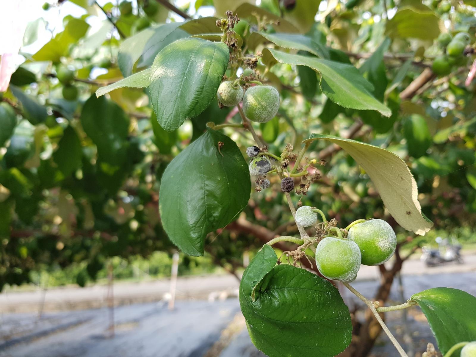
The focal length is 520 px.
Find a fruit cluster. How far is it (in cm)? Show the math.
Pixel: (350, 245)
Edges: (296, 222), (394, 250)
Size in pixels = sqrt((394 - 296)^2 + (250 - 222)^2) = 102 px
True size ≈ 4.9 cm
Depth = focal length * true size / size in pixels = 520 * 4.9 / 102 = 25.0 cm
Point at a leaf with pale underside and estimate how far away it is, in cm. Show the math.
Pixel: (387, 181)
Edges: (318, 134), (430, 227)
Size in pixels = sqrt((430 - 318)^2 + (227 - 134)^2) = 146 px
True size ≈ 7.6 cm
Depth = focal length * true size / size in pixels = 520 * 7.6 / 146 = 27.1 cm
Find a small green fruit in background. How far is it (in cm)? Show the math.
Pixel: (373, 241)
Edges: (358, 223), (389, 258)
Size in pixels = sqrt((389 - 358)^2 + (258 - 223)^2) = 47 px
True size ≈ 2.3 cm
Depth = focal length * true size / size in pixels = 520 * 2.3 / 47 = 25.4 cm
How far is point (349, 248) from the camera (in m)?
0.24
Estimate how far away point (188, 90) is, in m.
0.24
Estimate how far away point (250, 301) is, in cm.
23.6
